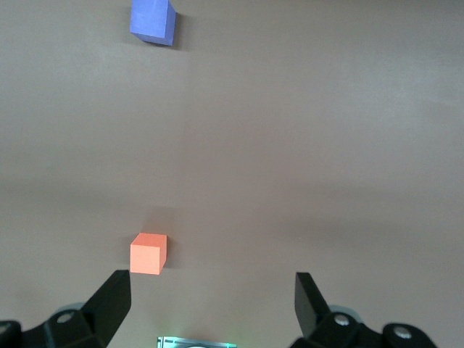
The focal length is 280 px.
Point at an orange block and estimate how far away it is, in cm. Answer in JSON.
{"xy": [148, 254], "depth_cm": 56.4}
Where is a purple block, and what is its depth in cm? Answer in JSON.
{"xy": [152, 20], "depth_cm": 46.1}
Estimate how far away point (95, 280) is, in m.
0.642
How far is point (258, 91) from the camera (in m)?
0.547
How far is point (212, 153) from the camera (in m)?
0.575
